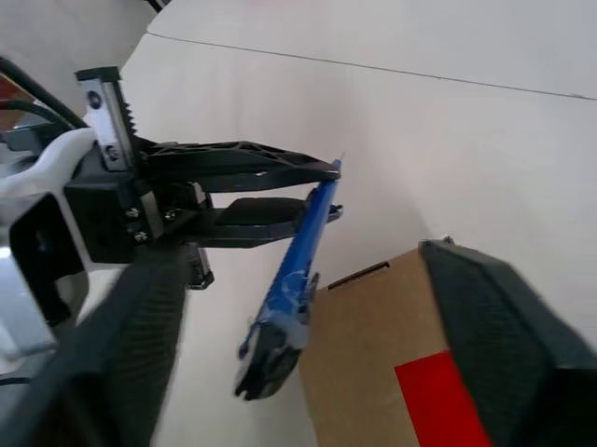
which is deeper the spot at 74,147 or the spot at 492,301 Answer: the spot at 74,147
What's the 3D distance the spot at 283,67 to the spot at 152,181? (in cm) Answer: 30.4 centimetres
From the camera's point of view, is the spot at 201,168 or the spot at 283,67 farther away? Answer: the spot at 283,67
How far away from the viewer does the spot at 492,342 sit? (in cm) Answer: 6.9 centimetres
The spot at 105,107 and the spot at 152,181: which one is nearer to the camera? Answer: the spot at 105,107
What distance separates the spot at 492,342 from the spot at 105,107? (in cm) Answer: 13.4 centimetres
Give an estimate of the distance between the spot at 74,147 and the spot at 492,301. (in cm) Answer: 14.5 centimetres
